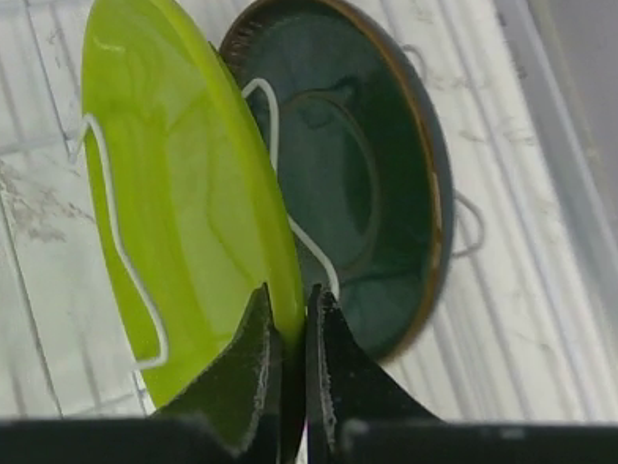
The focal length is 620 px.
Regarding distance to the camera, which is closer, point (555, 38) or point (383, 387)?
point (383, 387)

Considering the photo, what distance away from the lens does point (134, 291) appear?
23.4 cm

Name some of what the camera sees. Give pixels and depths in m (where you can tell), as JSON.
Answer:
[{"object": "lime-green plate", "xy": [183, 235], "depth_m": 0.202}, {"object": "dark plate", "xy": [363, 202]}]

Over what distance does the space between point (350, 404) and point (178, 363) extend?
146 millimetres

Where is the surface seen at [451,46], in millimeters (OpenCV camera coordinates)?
(78, -101, 336)

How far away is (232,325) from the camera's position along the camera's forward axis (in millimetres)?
187

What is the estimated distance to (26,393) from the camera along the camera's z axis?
0.255 meters

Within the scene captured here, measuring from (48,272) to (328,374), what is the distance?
0.206 metres

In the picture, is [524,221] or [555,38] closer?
[524,221]

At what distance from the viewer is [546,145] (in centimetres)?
37.1

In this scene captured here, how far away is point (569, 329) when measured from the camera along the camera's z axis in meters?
0.326

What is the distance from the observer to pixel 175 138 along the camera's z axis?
191 millimetres

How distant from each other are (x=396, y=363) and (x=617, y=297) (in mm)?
158

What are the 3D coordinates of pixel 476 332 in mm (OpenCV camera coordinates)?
(85, 51, 314)

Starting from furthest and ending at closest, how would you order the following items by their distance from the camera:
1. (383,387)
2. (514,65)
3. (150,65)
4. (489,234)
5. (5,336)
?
(514,65)
(489,234)
(5,336)
(150,65)
(383,387)

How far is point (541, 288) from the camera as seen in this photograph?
32.8 centimetres

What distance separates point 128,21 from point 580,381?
280 mm

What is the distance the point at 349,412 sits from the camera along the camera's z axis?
0.260 feet
